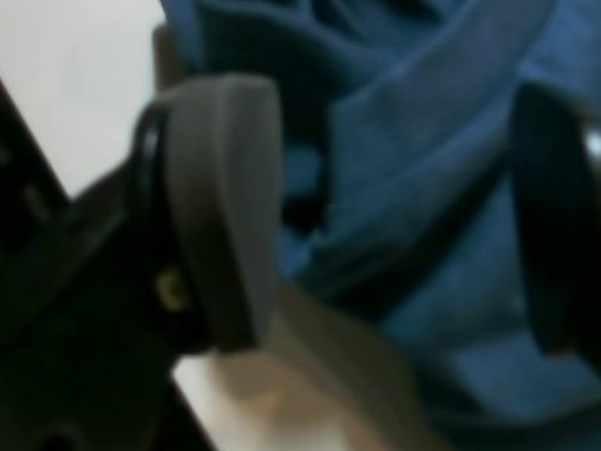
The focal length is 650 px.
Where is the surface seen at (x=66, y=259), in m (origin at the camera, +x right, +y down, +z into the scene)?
(-0.026, 0.004, 0.078)

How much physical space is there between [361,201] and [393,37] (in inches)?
1.99

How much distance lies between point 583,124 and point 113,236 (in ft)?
0.202

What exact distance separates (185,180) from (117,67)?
0.163m

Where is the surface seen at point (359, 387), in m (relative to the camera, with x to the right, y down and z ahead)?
(0.019, 0.050, 0.205)

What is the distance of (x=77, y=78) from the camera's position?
0.234 meters

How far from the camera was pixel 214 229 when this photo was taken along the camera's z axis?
0.087 metres

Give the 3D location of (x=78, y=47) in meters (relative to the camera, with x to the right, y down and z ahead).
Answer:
(-0.076, -0.063, 0.236)

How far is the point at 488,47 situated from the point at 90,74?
142mm

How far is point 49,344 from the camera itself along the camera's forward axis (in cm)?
7.1

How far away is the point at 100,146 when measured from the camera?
229mm

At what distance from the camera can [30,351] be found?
6.8 cm

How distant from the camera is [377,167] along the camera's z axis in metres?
0.157

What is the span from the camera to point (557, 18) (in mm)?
164

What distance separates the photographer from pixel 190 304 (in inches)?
3.71

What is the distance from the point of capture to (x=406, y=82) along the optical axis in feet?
0.506
